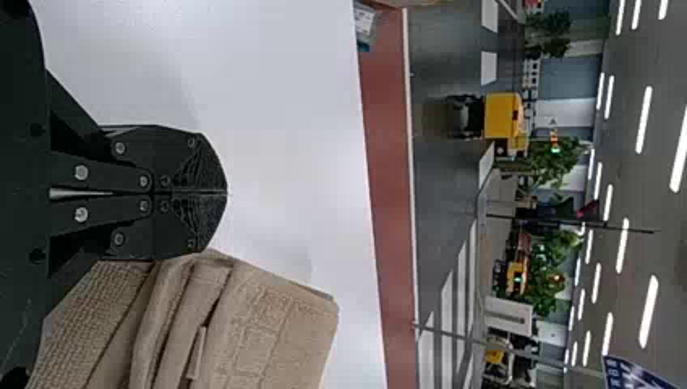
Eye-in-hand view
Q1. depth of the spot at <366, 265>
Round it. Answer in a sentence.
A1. Relative to the camera, the spot at <366, 265> sits at a depth of 0.5 m.

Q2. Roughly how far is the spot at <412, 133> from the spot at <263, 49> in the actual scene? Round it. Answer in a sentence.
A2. Between the spot at <412, 133> and the spot at <263, 49>, the distance is 2.9 m.

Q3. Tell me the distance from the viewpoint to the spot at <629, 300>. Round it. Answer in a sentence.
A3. The scene depth at the spot at <629, 300> is 6.1 m.

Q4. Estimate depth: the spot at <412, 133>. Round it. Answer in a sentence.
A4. The spot at <412, 133> appears at a camera distance of 3.1 m.

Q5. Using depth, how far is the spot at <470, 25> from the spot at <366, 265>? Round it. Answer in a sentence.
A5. The segment joining the spot at <470, 25> and the spot at <366, 265> has a length of 5.4 m.

